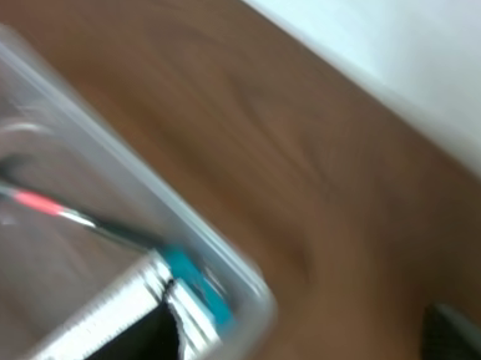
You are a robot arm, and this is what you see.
* **distance camera to the container at column 10, row 272 (centimeters):** 33
* **left or right the container at column 10, row 272:** left
